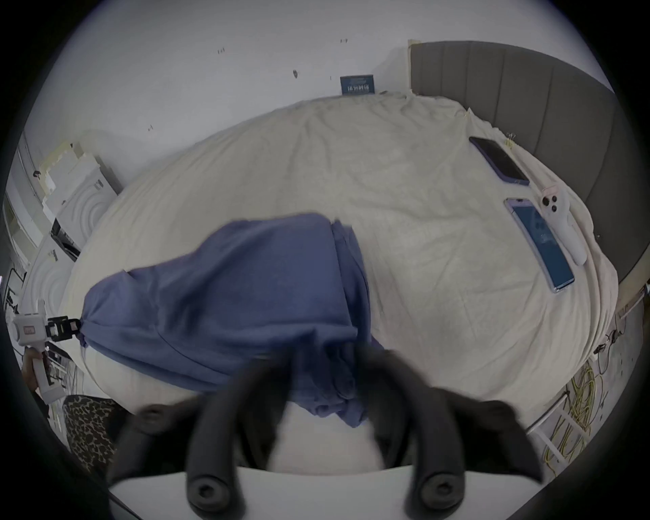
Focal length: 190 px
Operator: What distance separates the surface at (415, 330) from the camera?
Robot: 14.2cm.
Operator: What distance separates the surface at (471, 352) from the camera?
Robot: 12.0cm.
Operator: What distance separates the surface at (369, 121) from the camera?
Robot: 38.8cm.
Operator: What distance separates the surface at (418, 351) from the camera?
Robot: 13.2cm.
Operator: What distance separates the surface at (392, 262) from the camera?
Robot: 17.9cm.
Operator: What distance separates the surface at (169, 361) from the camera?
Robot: 14.9cm.
